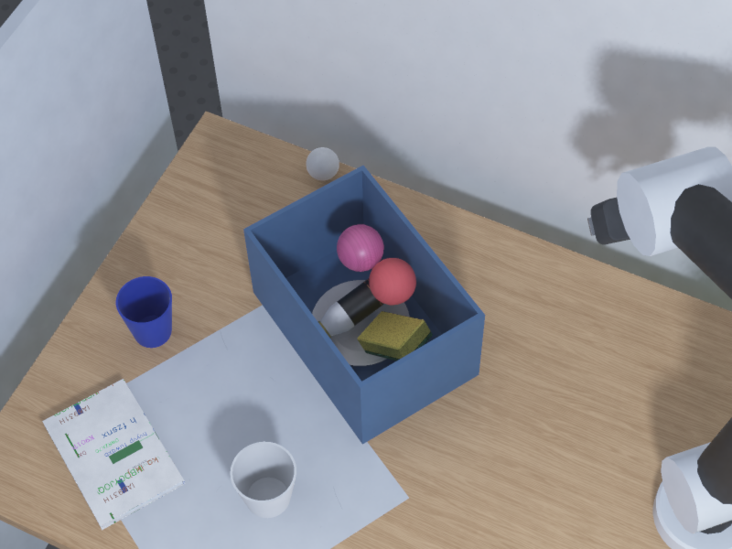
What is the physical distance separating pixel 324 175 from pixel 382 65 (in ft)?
0.672

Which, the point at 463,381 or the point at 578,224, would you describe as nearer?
the point at 463,381

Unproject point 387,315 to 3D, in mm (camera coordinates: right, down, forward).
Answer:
(31, 59, 2090)

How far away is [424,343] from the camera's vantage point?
2.043 metres

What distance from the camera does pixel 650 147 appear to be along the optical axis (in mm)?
2018

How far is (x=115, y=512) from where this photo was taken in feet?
6.455

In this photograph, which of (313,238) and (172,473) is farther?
(313,238)

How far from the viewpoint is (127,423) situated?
6.691ft

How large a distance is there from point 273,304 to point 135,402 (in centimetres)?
24.0

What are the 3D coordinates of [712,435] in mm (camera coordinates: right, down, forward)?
(485, 226, 2029)

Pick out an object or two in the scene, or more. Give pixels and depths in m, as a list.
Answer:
- ball (322, 164): 2.234 m
- book (113, 454): 2.014 m

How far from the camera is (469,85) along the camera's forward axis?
2.089 metres

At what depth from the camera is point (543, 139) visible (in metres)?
2.112

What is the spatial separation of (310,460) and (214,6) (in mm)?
715

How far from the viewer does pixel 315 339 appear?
197.3 cm

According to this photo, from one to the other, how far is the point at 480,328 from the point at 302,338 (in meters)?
0.255

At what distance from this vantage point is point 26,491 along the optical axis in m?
2.001

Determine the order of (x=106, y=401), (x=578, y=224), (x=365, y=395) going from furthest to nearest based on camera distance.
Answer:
(x=578, y=224) > (x=106, y=401) > (x=365, y=395)
